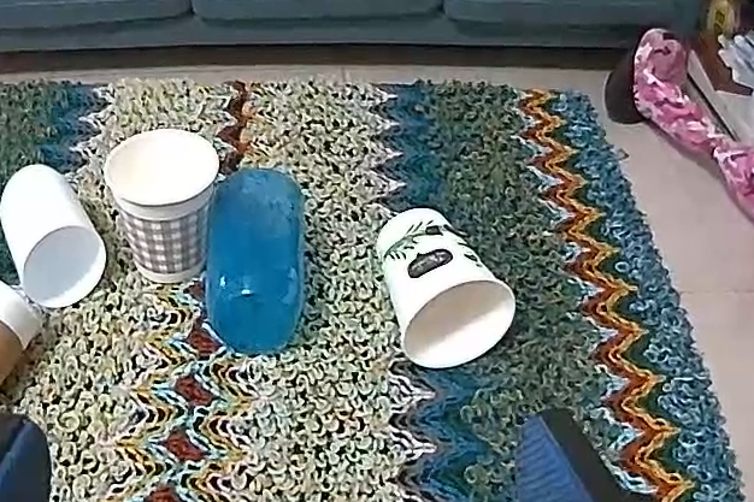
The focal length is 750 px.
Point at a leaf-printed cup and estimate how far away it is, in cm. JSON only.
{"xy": [445, 287], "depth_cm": 40.5}
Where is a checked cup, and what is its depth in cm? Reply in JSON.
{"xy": [162, 202], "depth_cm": 43.6}
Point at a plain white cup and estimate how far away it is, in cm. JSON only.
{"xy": [53, 236], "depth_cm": 44.5}
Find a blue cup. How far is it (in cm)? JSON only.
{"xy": [254, 260], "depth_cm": 42.9}
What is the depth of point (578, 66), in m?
1.680
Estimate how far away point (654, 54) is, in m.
1.520
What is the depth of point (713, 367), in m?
1.182
